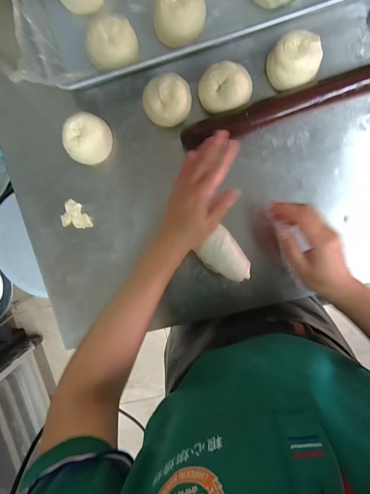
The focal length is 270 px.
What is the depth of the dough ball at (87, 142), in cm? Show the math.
Opposite edges: (87, 112), (87, 165)
Real span ~ 8.2 cm
Span in pixels = 165 - 112 = 53 px
Distance from the camera = focal length * real span / span in pixels = 270 * 8.2 / 53 = 41.8 cm
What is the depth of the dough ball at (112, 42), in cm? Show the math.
Opposite edges: (112, 13), (112, 70)
Real span ~ 8.4 cm
Span in pixels = 70 - 13 = 57 px
Distance from the camera = focal length * real span / span in pixels = 270 * 8.4 / 57 = 39.8 cm
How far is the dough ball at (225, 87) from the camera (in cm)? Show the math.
Opposite edges: (197, 87), (252, 87)
Real span ~ 8.2 cm
Span in pixels = 252 - 197 = 55 px
Distance from the camera = focal length * real span / span in pixels = 270 * 8.2 / 55 = 40.3 cm
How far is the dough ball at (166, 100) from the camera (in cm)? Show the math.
Opposite edges: (166, 73), (166, 127)
Real span ~ 8.1 cm
Span in pixels = 127 - 73 = 54 px
Distance from the camera = focal length * real span / span in pixels = 270 * 8.1 / 54 = 40.5 cm
